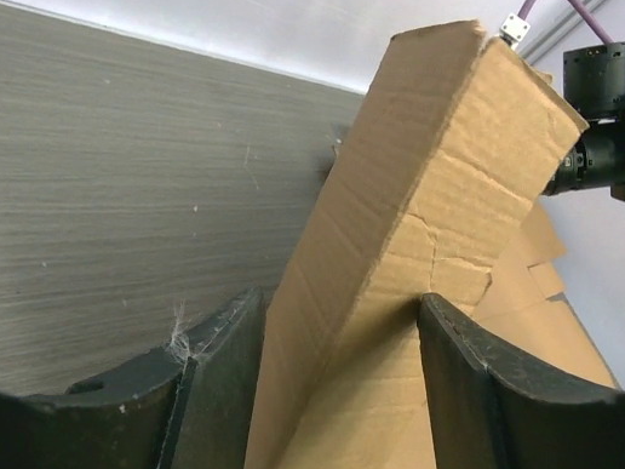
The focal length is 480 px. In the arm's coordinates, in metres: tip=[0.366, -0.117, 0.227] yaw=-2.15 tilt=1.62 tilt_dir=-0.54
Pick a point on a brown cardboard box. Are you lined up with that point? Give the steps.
Brown cardboard box: at (460, 135)
Going straight down, the gripper lands at: (337, 294)
Offset right in the image ≈ -0.003 m
Offset up in the image ≈ 0.017 m
Image right, in the arm's axes = (cos(yaw), sin(yaw)) = (cos(-2.15), sin(-2.15)) = (-0.547, -0.837)
Image up, in the arm's axes = (-sin(yaw), cos(yaw)) = (0.837, -0.547)
Move = offset right · image right + offset up · image up = -0.003 · (-0.547, -0.837) + 0.017 · (0.837, -0.547) = (0.016, -0.007) m
Target = tip + move = (0.366, -0.117) + (0.016, -0.007) = (0.382, -0.124) m
Distance to move = √(0.016² + (-0.007)²) = 0.017 m
Lined up (within 0.02 m)? 0.017 < 0.02, so yes
